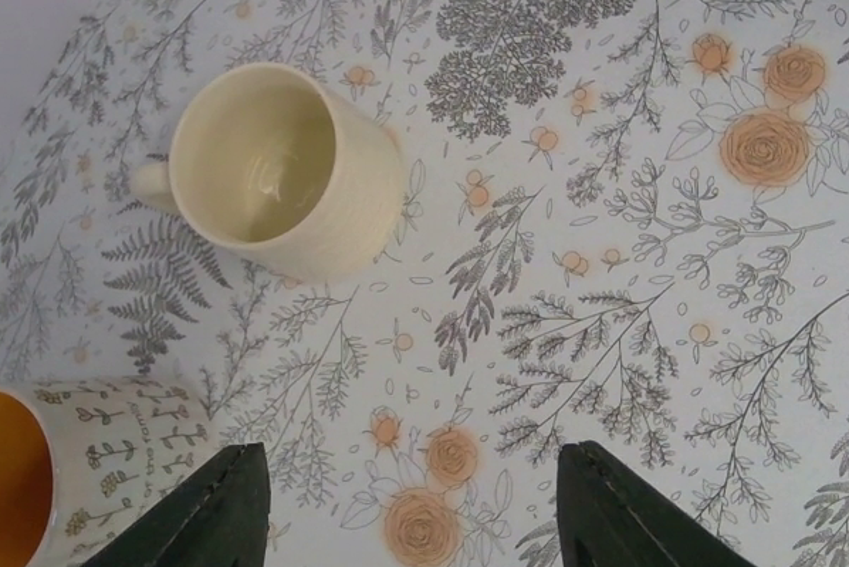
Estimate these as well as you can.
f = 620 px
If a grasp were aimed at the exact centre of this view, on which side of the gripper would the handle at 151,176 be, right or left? Left
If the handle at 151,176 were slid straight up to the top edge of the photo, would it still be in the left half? Yes
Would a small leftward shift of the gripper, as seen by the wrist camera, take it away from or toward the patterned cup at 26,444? Toward
